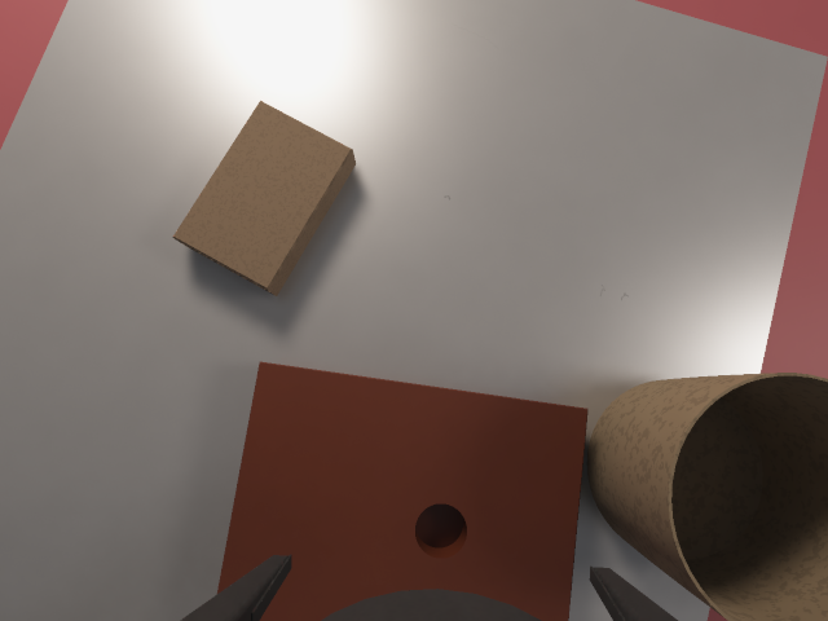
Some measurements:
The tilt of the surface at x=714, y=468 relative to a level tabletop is 0°.
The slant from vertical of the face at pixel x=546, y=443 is 90°.
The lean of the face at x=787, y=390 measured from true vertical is 1°.
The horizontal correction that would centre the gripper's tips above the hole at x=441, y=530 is 10 millimeters.
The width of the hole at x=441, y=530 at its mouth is 22 millimeters.
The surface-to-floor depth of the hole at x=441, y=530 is 14 millimeters.
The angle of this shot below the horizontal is 82°.
